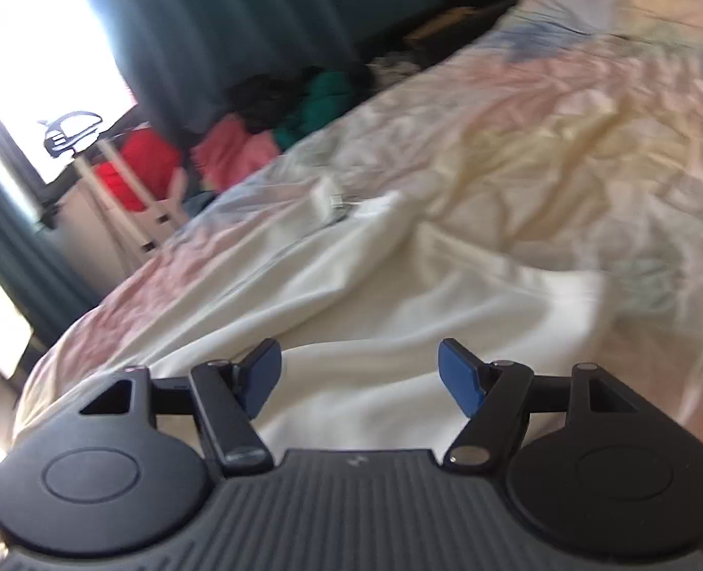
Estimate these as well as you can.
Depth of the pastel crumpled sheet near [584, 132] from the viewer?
I'd say 365 millimetres.
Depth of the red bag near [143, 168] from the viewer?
I'd say 1171 millimetres.
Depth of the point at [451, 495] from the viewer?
I'd say 50 millimetres.
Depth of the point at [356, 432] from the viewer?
I'd say 256 millimetres.
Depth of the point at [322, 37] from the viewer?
I'd say 1375 millimetres.
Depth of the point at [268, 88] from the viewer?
I'd say 1275 millimetres.
